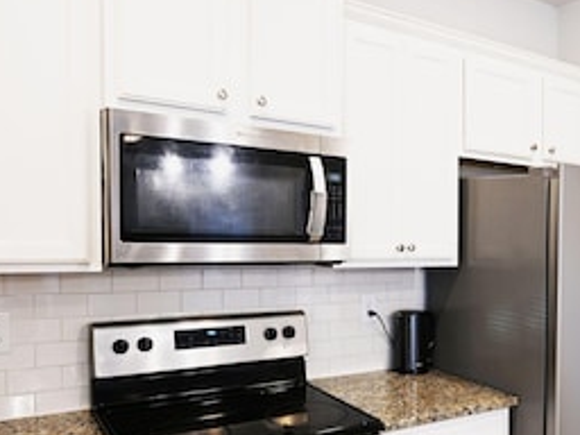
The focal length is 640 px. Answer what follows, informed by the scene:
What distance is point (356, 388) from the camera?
7.95ft

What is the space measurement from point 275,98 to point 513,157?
1175 millimetres

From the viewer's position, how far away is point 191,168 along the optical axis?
2.04 meters

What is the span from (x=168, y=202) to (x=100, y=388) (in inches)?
26.0

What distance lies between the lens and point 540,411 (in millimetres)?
2138

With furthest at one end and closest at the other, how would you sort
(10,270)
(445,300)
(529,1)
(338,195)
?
(529,1) → (445,300) → (338,195) → (10,270)

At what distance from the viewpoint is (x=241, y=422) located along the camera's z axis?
1964 mm

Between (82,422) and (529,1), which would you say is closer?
(82,422)

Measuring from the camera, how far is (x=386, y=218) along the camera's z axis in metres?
2.44

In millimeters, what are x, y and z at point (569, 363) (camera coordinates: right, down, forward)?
(1001, 515, 2112)

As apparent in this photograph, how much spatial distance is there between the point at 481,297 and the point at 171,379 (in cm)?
121

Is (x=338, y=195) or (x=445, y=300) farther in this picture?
(x=445, y=300)

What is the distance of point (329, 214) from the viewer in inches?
86.7

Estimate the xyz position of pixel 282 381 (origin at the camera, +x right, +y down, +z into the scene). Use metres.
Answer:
(-0.02, 0.63, 2.44)

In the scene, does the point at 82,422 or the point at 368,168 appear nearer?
the point at 82,422

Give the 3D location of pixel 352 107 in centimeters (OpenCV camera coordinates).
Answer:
(24, -38, 243)

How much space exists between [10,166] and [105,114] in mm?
277

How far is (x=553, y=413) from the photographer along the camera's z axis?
6.87 feet

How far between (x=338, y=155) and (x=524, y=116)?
3.51 ft

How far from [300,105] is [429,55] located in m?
0.69

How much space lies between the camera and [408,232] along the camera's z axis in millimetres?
2477

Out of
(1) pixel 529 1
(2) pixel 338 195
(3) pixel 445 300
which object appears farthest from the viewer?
(1) pixel 529 1

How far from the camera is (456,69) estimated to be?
8.68ft
